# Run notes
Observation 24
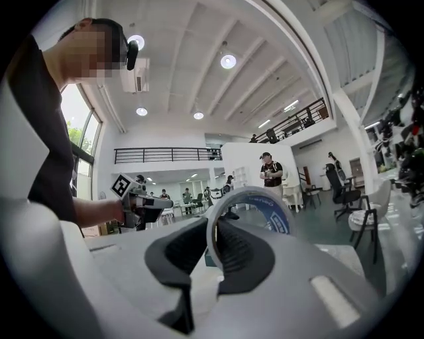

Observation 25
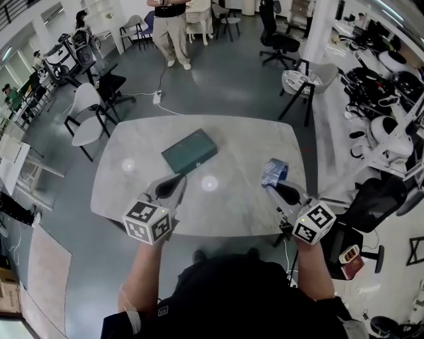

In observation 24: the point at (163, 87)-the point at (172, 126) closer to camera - The point at (163, 87).
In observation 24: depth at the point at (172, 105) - 18 feet.
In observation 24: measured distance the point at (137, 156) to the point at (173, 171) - 7 feet.
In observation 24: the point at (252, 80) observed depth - 15 feet.
